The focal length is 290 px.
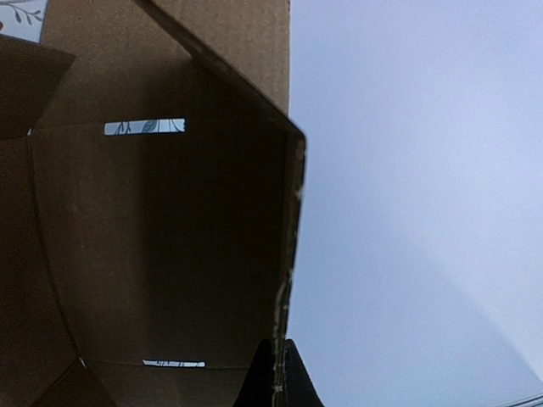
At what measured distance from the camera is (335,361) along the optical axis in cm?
47.6

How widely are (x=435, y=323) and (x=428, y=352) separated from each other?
0.07m

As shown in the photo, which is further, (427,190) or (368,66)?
(427,190)

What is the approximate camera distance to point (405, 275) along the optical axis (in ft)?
1.46

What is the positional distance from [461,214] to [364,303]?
0.743 feet

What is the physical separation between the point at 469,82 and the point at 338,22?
24.1cm

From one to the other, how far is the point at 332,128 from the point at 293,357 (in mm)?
373

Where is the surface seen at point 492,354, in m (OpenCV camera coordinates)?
(0.506, 0.353, 0.468)

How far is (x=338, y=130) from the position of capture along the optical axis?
16.04 inches

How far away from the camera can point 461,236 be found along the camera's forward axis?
42.7 centimetres

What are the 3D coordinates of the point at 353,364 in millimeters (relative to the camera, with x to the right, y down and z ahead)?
(152, 308, 476)

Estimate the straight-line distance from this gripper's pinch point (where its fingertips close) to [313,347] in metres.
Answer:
0.44

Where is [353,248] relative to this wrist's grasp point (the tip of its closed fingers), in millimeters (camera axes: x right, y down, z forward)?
(125, 21, 348)

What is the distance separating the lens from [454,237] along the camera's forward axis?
0.43 m

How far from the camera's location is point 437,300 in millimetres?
453

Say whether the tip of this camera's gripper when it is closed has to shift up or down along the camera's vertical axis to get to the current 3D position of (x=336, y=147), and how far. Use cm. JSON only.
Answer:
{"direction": "up", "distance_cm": 13.3}

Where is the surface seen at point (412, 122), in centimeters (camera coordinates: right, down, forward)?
(21.6, -12.3, 40.1)

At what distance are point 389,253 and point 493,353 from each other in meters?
0.42

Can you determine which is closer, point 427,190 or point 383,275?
point 427,190

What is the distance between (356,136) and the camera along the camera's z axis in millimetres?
408

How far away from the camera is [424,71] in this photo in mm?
383

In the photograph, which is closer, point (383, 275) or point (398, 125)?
point (398, 125)

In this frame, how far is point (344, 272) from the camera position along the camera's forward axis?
1.472 ft

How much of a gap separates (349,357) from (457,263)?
0.862ft
